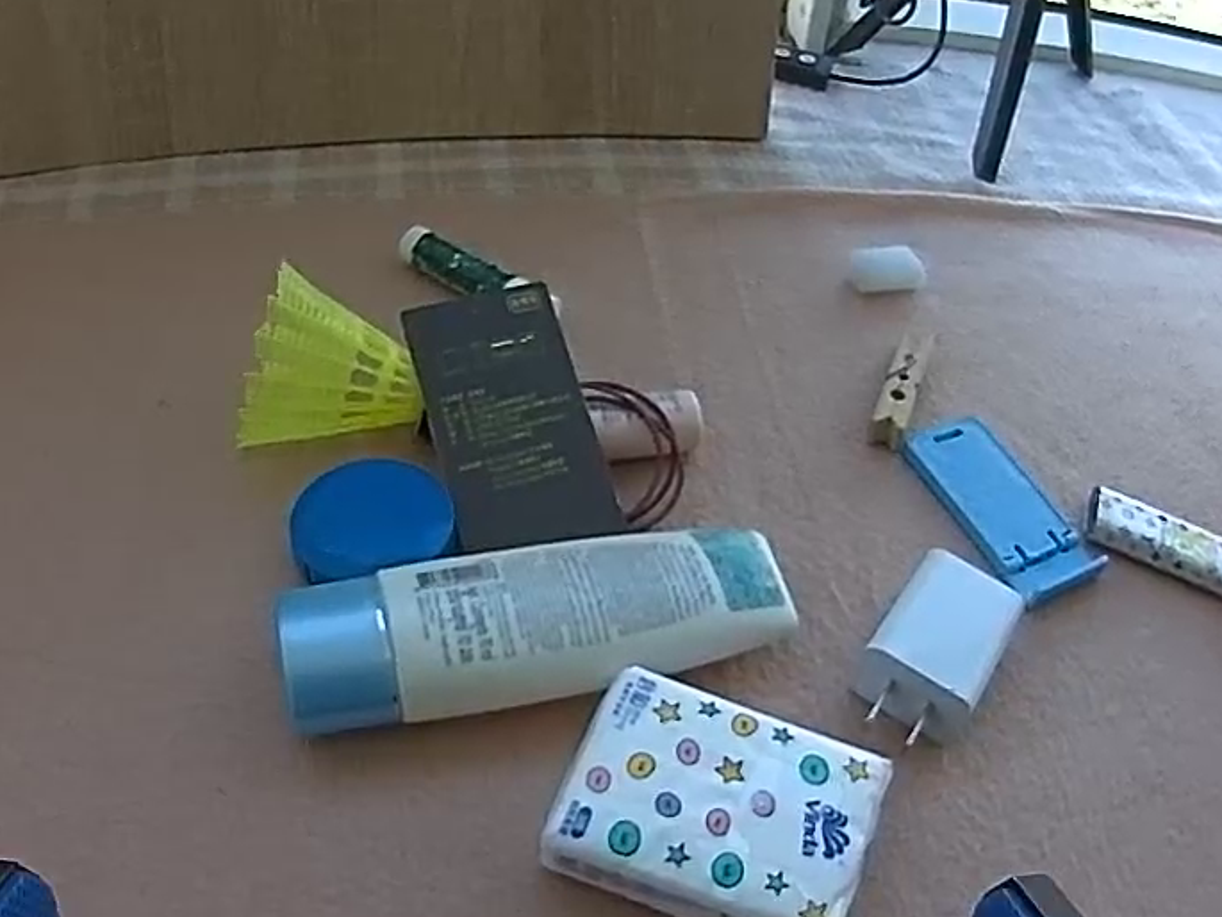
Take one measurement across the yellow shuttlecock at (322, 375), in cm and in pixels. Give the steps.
Physical span ≈ 4.9 cm
Edge pixels: (311, 285), (330, 435)
Apparent span = √((330 − 311)² + (435 − 285)²) = 151 px
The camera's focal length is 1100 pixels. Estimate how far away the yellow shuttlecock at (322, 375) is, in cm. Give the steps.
Distance = focal length × physical span / apparent span = 1100 × 4.9 / 151 = 35.7 cm
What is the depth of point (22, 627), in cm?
31.5
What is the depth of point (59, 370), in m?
0.387
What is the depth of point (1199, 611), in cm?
32.4
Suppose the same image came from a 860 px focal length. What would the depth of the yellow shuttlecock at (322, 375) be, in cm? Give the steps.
Distance = focal length × physical span / apparent span = 860 × 4.9 / 151 = 27.9 cm
